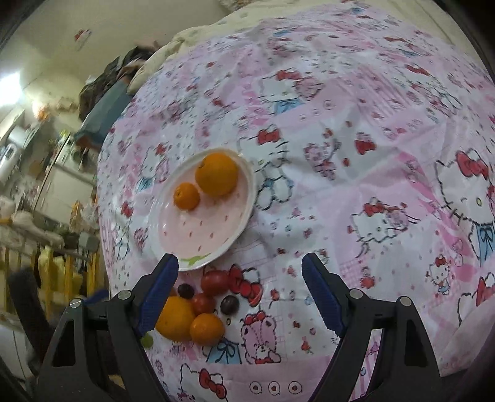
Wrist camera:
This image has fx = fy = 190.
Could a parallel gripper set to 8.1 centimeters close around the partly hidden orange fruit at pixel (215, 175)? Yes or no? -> yes
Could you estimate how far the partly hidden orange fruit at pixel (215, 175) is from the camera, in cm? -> 24.8 centimeters
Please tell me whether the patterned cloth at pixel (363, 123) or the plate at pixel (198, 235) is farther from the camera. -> the plate
